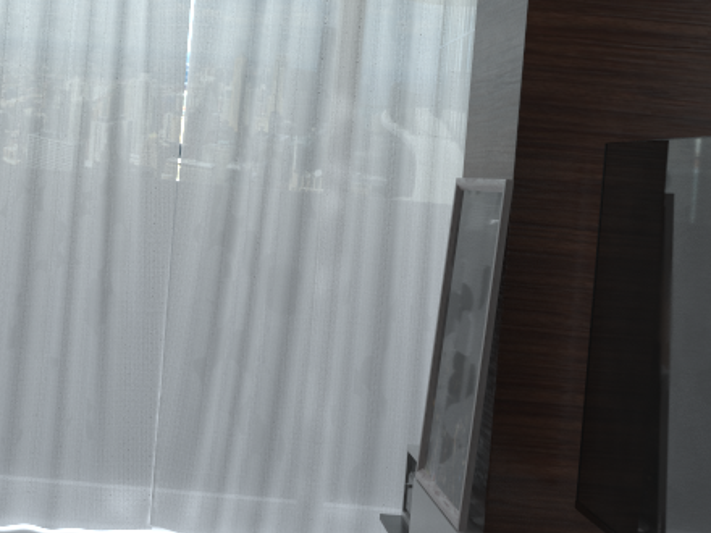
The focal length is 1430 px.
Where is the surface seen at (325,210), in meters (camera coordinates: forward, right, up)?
(4.55, -0.10, 0.18)

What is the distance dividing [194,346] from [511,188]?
1881 mm

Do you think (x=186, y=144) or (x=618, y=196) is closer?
(x=618, y=196)

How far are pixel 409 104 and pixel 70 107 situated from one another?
1.08 m

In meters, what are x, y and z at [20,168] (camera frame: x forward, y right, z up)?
(4.43, -1.06, 0.31)

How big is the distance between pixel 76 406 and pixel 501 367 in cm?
199

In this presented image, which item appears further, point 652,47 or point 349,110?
point 349,110

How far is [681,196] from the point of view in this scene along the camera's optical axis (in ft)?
7.83

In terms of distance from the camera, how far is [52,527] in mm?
4473

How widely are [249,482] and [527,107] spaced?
2.08 metres

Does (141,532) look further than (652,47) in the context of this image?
Yes

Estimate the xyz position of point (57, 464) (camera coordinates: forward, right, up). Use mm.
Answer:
(4459, -933, -620)

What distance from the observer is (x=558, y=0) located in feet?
9.41

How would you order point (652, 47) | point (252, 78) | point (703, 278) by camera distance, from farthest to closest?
point (252, 78) > point (652, 47) > point (703, 278)

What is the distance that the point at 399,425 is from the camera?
4.62m

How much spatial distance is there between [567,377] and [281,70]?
1874mm

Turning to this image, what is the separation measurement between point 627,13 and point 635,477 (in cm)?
94

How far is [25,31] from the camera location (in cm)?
442

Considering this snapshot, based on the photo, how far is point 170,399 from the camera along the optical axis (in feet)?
14.8

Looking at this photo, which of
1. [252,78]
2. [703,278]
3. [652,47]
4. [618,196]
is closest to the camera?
[703,278]

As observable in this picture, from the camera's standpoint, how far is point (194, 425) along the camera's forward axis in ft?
14.8

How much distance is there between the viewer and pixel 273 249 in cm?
456

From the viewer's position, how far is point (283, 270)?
14.9ft
